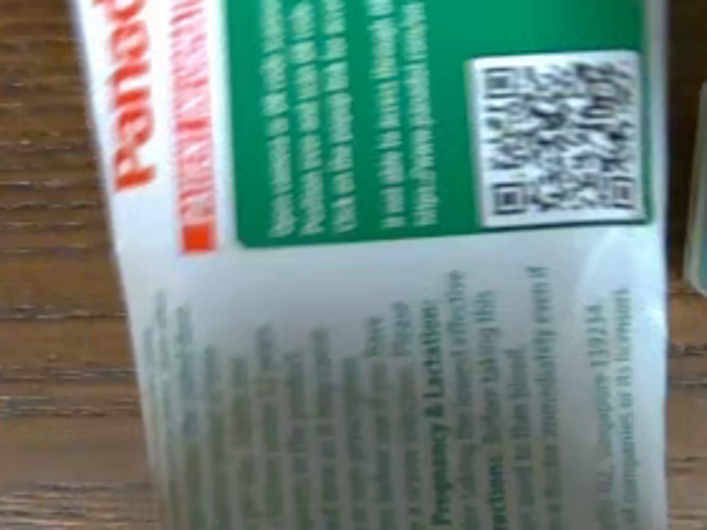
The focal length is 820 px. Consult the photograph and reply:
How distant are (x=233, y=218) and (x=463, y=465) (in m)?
0.026

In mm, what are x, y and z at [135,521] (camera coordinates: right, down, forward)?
(-27, 32, 101)

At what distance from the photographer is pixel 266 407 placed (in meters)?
0.065

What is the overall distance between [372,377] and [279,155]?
0.019 m

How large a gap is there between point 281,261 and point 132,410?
0.150 feet

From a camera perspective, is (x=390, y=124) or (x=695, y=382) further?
(x=695, y=382)

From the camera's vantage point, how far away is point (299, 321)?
0.065 metres

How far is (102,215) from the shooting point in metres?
0.102

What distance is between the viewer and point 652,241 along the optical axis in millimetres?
64

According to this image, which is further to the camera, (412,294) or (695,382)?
(695,382)

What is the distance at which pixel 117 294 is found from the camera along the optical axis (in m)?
0.101

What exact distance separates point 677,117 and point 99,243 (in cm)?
7.0

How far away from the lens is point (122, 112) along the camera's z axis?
6.8 cm

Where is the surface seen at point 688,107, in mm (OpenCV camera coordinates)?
(38, -18, 93)

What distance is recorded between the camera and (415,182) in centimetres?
6.4

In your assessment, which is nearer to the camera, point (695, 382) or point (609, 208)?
point (609, 208)

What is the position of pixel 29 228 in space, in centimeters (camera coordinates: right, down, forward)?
(-3.9, -0.4, 10.3)

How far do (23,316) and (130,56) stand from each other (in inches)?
1.86

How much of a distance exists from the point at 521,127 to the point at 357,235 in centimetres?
1.5

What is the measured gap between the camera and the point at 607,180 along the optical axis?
2.48 inches

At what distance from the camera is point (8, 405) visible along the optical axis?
0.338 ft
